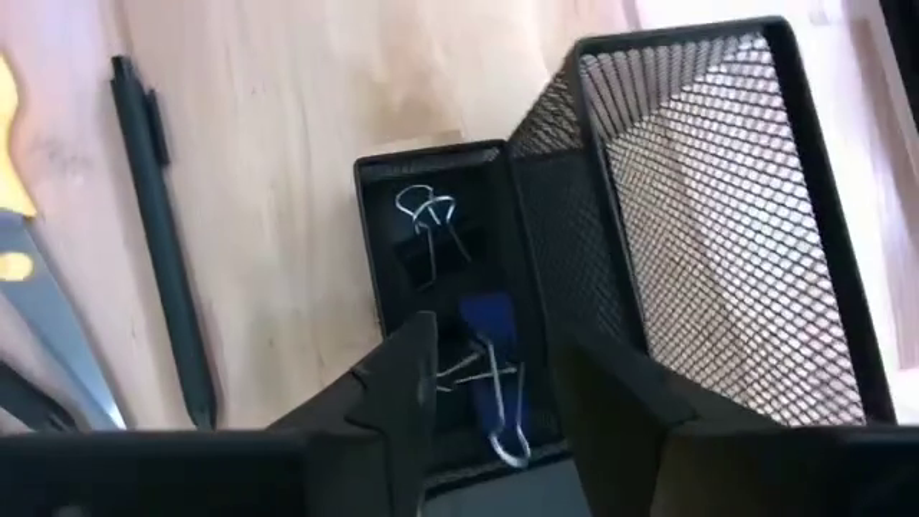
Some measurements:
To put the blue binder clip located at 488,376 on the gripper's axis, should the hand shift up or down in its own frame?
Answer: down
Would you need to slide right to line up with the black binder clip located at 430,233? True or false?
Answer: false
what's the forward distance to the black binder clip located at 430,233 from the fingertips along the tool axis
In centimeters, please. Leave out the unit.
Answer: 8.2
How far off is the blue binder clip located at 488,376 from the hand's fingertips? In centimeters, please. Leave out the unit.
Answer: 7.8
